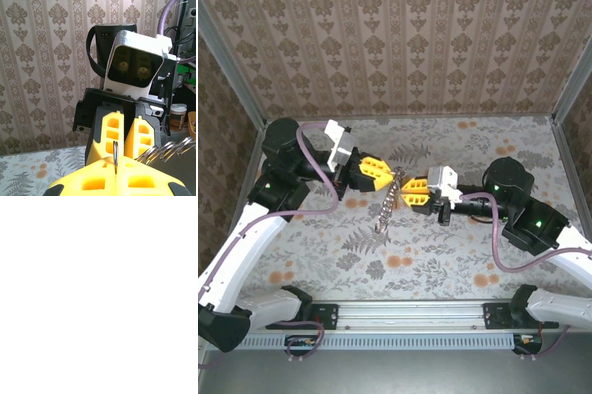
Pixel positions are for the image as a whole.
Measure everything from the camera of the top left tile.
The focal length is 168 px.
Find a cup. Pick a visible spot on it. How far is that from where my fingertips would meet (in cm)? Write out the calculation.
Where the fingertips would meet: pixel (115, 164), depth: about 9.4 cm
Cup: pixel (178, 115), depth: about 86.1 cm
Ahead = object depth - fingertip depth = 86.1 - 9.4 = 76.7 cm
Right of the fingertips: about 34.0 cm
Down from the fingertips: about 2.7 cm
Straight-line distance = sqrt(ahead^2 + right^2 + down^2) = sqrt(76.7^2 + 34.0^2 + 2.7^2) = 83.9 cm
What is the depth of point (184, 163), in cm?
10.0
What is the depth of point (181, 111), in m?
0.85
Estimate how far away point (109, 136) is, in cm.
14.5
